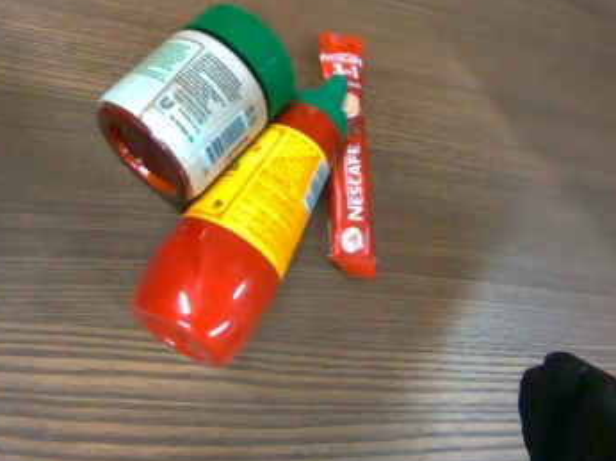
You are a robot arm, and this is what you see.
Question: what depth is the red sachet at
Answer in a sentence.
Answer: The camera is 0.368 metres from the red sachet.

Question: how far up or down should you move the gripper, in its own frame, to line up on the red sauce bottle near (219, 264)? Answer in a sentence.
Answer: Go 0.075 metres down.

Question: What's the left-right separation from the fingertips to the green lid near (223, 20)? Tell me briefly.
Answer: From here, 0.019 metres left.

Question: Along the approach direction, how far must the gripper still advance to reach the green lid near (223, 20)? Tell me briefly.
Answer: Roughly 0.217 metres.

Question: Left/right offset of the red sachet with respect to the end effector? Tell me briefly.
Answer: Roughly 0.051 metres right.

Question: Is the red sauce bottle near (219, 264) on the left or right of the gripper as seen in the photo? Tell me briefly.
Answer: Confirmed: left.

